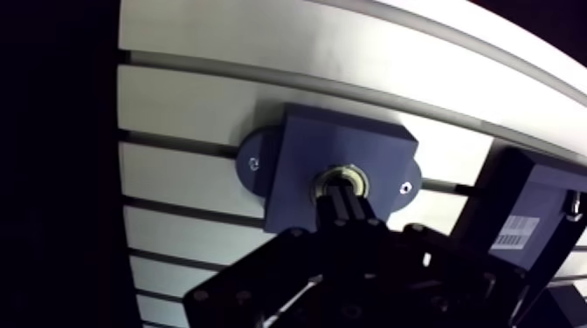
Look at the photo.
Report the point-to-point distance between point x=450, y=158 and point x=258, y=144.
(A) 80 mm
(B) 129 mm
(C) 50 mm
(D) 208 mm
Answer:
B
At what distance from the camera does the bearing near x=342, y=181 appear?
(A) 177 mm
(B) 102 mm
(C) 59 mm
(D) 34 mm
Answer:
A
Let me know the depth of the housing near x=301, y=157.
(A) 308 mm
(B) 536 mm
(C) 177 mm
Answer:
C
which is deeper point x=549, y=208 or point x=258, y=144
(A) point x=549, y=208
(B) point x=258, y=144
Answer:
A
I need to know which is nearer the camera, point x=529, y=235 or point x=450, y=158.
(A) point x=529, y=235
(B) point x=450, y=158
Answer:
B
